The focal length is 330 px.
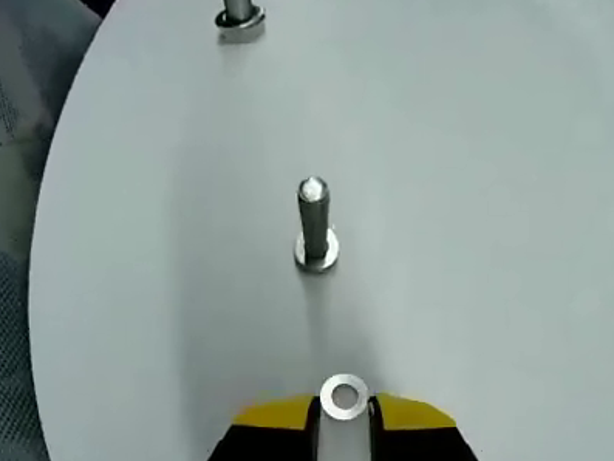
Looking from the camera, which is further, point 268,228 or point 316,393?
point 268,228

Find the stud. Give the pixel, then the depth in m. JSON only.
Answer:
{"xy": [313, 226], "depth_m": 0.114}

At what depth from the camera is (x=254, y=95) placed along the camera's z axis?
19.9cm

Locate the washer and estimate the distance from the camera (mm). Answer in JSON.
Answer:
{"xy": [345, 398], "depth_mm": 131}

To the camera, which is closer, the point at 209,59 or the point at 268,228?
the point at 268,228

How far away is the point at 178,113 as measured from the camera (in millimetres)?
195

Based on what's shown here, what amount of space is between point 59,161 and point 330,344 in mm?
226

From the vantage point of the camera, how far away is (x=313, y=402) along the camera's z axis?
3.70 inches

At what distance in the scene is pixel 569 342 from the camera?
0.138 meters

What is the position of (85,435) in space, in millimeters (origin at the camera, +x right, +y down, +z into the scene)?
(-126, 110, 123)

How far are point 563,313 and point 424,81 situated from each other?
7.07 inches

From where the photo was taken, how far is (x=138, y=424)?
128 millimetres

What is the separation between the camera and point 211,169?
0.178 metres

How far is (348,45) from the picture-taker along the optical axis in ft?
0.714

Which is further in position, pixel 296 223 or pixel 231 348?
pixel 296 223

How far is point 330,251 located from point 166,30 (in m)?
0.255

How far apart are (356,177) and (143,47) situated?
226 millimetres

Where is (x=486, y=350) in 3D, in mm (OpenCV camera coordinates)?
(91, 60, 140)

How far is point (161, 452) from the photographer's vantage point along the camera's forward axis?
0.123m
